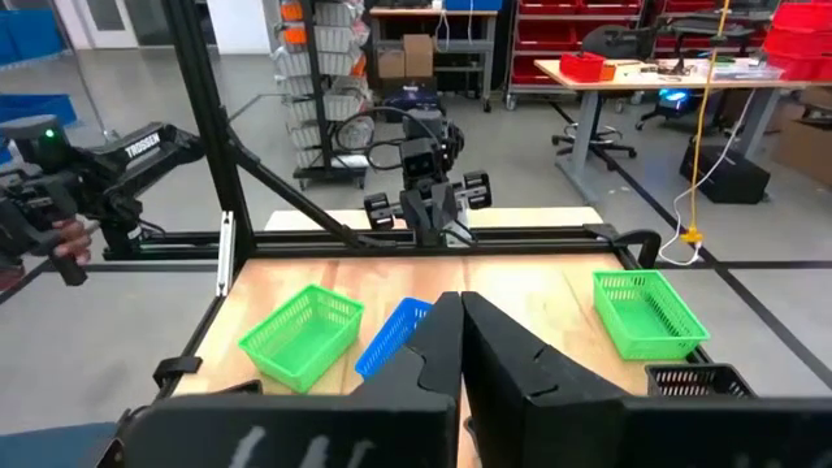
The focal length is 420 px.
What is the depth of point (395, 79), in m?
4.149
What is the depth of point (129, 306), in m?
1.978
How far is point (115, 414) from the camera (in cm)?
147.8
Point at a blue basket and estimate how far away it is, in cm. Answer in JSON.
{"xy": [411, 311], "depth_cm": 63.1}
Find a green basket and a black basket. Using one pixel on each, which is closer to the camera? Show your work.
Green basket: at (302, 338), depth ~ 64.2 cm
Black basket: at (685, 378), depth ~ 52.7 cm
Comparison: 52.7 < 64.2
Closer to the camera: black basket
